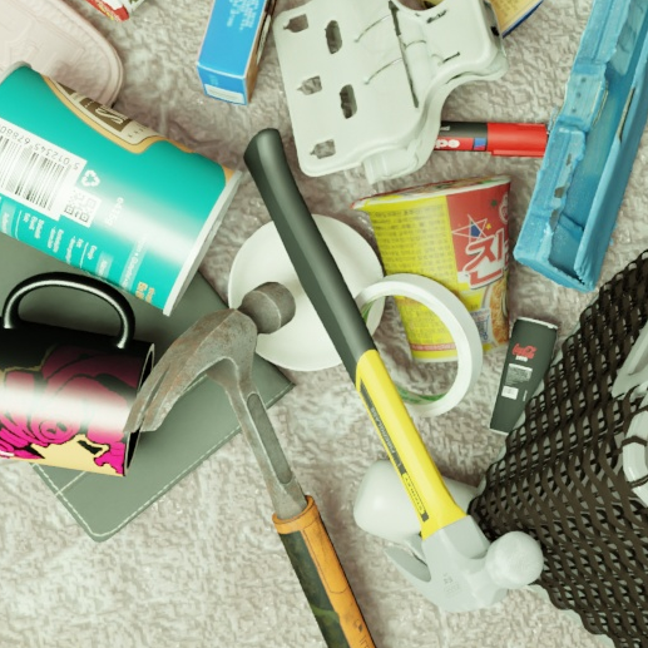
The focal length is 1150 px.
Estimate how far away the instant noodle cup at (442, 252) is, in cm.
76.2
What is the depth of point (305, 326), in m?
0.757
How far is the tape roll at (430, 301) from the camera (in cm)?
73.2
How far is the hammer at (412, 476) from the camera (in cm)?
70.3
